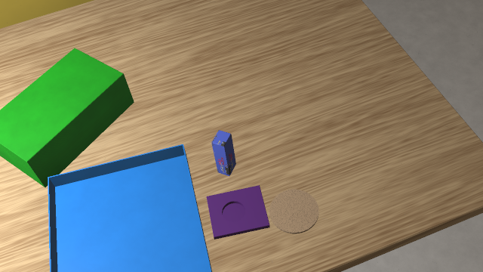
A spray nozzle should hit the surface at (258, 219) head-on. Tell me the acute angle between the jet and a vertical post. 0 deg.
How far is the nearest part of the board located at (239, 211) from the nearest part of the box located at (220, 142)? 1.5 inches.
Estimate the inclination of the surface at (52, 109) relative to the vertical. 90 deg.
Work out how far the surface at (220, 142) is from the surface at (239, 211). 5.2 inches.
